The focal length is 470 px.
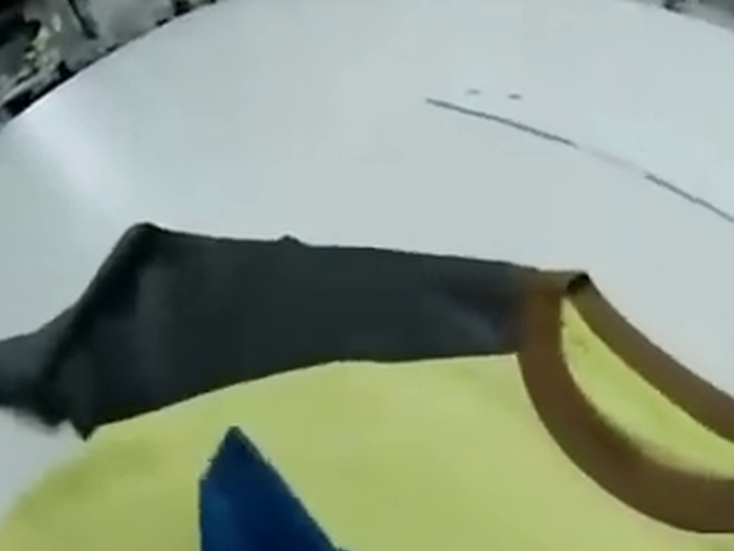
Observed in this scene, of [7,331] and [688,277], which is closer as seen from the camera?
[688,277]

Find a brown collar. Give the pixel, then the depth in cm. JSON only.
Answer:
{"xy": [663, 465], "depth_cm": 12.2}

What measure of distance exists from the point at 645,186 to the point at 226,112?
0.361m

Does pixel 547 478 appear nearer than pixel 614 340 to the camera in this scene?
Yes

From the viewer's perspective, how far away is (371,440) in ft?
0.501

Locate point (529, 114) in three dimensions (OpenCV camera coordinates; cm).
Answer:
(10.9, -11.3, 29.6)

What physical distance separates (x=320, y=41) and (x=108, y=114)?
328 millimetres

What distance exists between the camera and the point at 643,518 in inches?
4.42

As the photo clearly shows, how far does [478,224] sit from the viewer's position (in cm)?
22.5

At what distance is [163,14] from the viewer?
14.216ft

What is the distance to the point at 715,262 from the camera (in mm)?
180

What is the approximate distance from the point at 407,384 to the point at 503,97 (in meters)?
0.248

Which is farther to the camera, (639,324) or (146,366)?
(146,366)

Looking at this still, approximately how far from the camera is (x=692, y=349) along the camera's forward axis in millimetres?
152

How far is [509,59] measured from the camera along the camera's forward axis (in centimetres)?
37.9

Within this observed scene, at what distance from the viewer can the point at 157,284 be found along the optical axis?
0.794ft

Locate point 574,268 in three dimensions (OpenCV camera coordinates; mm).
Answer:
(90, -7, 193)

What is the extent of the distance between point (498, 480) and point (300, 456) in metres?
0.068
